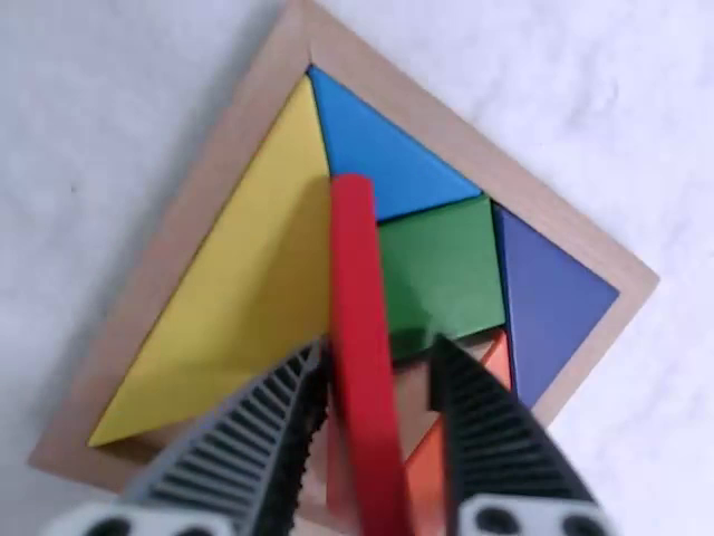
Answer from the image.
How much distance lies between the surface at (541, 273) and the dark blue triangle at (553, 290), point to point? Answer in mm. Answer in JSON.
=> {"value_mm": 7}
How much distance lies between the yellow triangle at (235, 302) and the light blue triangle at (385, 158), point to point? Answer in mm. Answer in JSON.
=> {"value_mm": 49}
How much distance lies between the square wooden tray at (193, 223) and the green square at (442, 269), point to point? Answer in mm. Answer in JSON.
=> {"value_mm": 60}
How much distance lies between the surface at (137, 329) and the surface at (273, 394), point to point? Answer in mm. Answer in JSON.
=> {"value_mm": 37}
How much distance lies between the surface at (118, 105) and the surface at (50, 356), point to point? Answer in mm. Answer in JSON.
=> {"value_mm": 61}
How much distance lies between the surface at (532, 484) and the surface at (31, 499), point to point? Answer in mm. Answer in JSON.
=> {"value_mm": 127}
